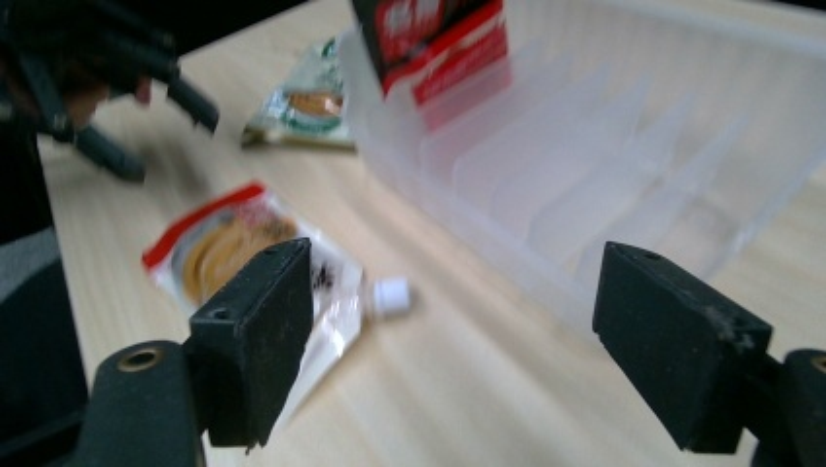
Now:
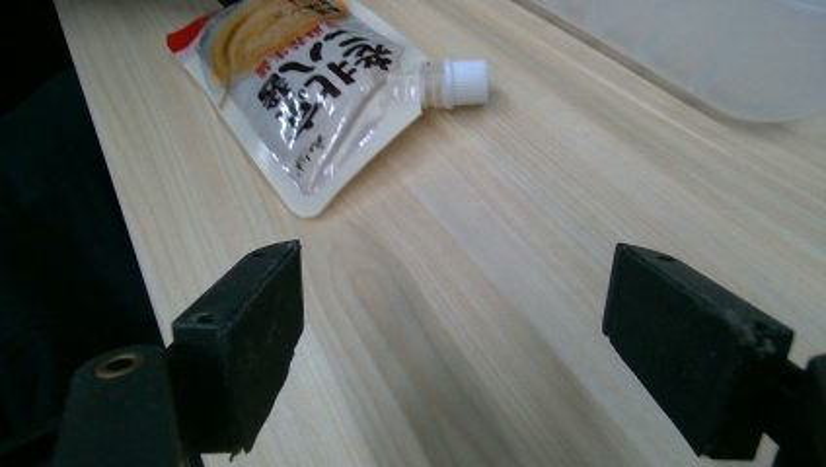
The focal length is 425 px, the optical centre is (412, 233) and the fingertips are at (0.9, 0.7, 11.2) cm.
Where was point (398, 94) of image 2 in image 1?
[339, 313]
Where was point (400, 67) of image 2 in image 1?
[341, 282]
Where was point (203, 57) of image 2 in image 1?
[176, 276]
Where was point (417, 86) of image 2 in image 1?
[357, 301]
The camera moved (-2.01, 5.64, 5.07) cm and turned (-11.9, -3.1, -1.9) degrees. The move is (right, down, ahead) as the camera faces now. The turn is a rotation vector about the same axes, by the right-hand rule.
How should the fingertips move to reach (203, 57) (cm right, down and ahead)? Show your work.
Match in image 1: (176, 276)
Lens distortion: small
Corrected for the turn = (176, 276) rotated by (11.9, 3.1, 1.9) degrees = (205, 180)
Shift in y = 180 − 57 = 123 px
Pixels from centre = 180 − 233 = -53 px
Depth = (focal length × move down − pixels from centre × move ahead) / shift = (425 × 5.64 − (-53) × 5.07) / 123 = (2397 − (-268.71)) / 123 = 2665.71 / 123 = 21.7 cm
Right of the camera ≈ -10.8 cm
Down from the camera ≈ -9.1 cm
From the fingertips = (right, down, depth) − fingertips = (-10.8, -9.1, 21.7) − (0.9, 0.7, 11.2) = (-11.7, -9.8, 10.5) cm
Between the fingers? no
